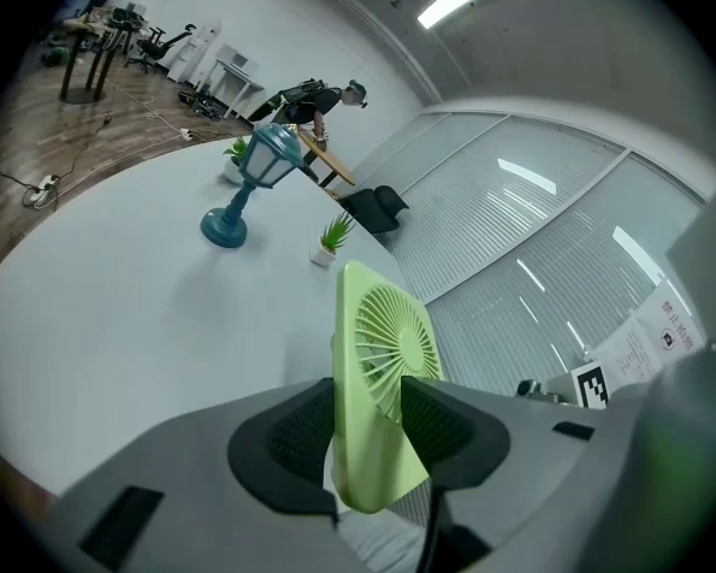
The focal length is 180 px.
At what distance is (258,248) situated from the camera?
11.65 inches

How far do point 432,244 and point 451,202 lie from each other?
355 millimetres

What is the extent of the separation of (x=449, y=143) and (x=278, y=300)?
2.081 meters

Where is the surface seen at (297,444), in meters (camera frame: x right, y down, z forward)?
(-0.024, 0.062, 0.056)

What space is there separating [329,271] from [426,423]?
15.42 inches

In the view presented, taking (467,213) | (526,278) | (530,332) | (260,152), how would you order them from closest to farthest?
1. (260,152)
2. (530,332)
3. (526,278)
4. (467,213)

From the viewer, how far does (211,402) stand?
131 mm

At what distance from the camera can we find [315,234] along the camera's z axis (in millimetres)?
491

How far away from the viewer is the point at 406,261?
1.104 meters

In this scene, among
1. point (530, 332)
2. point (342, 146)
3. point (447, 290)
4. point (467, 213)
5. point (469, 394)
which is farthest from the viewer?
point (342, 146)

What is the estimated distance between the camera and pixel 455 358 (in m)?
0.656

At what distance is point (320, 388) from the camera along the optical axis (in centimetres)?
8.1

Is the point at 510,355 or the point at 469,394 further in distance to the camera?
the point at 510,355

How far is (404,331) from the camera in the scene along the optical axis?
0.126 m

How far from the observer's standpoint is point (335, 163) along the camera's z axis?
1.767 metres

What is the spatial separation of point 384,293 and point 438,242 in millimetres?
1010

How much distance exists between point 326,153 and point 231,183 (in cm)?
190.9

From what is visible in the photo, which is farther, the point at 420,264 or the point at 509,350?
the point at 420,264

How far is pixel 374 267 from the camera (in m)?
0.708

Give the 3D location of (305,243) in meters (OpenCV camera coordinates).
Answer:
(-0.127, -0.102, 0.423)

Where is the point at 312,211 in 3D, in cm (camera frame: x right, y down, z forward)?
(-14.9, -24.4, 56.2)

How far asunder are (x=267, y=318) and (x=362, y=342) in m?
0.188

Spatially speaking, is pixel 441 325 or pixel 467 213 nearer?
pixel 441 325
